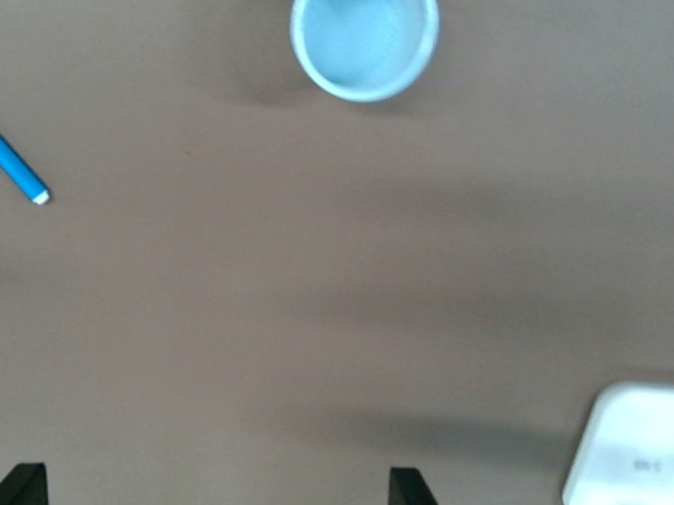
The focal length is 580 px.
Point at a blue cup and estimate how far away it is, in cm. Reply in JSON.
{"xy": [364, 23], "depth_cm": 44.5}
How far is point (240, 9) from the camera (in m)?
0.45
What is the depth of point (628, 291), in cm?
53.7
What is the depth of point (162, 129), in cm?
47.7
